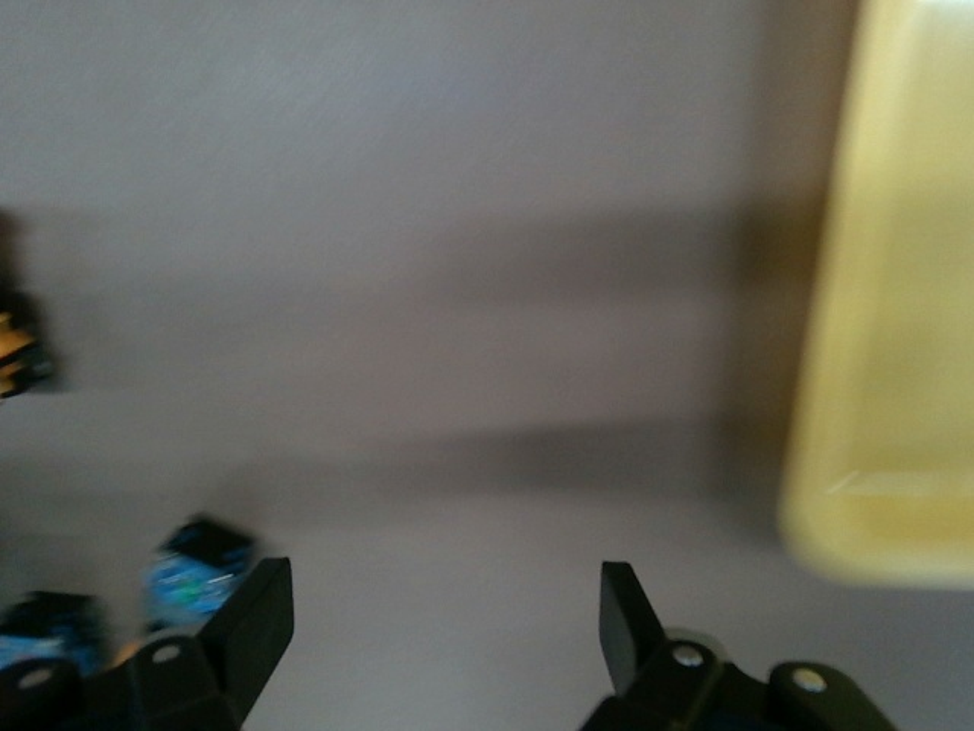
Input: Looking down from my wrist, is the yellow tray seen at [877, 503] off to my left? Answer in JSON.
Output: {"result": false}
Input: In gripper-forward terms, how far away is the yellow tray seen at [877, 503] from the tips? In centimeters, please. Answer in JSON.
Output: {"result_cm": 6.1}
